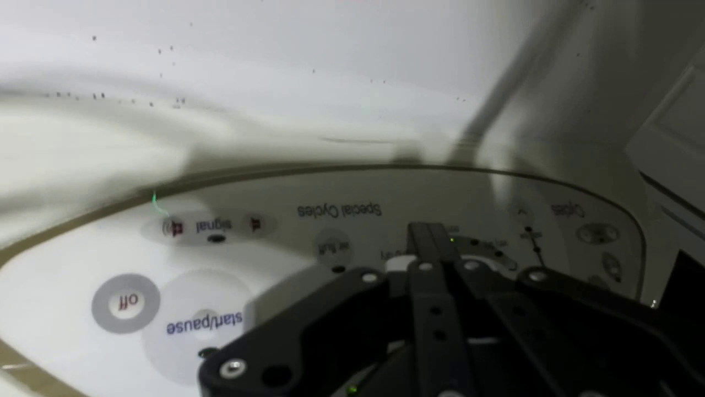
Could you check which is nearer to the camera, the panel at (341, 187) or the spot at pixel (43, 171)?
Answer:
The spot at pixel (43, 171) sits closer.
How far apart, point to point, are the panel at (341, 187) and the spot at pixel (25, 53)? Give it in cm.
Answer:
approx 12.4 centimetres
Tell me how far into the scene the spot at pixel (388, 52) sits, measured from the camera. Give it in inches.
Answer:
Around 7.6 inches.
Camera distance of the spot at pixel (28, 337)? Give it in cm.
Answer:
About 11.4 centimetres from the camera.
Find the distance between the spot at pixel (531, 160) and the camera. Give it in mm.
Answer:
The spot at pixel (531, 160) sits about 267 millimetres away.
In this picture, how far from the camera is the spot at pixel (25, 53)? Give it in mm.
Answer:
That's 137 millimetres.
